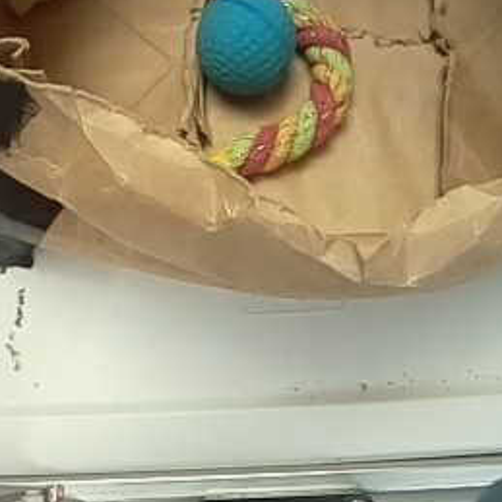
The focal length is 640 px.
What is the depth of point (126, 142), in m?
0.156
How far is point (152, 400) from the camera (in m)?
0.276
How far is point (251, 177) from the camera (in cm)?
27.3
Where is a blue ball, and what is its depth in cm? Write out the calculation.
Position in the image: (247, 35)
Endpoints: (198, 42), (295, 42)
Size in the image = 295 - 198 = 97 px
Real size ≈ 3.8 cm
Depth = focal length · real size / size in the image = 640 · 3.8 / 97 = 25.1 cm
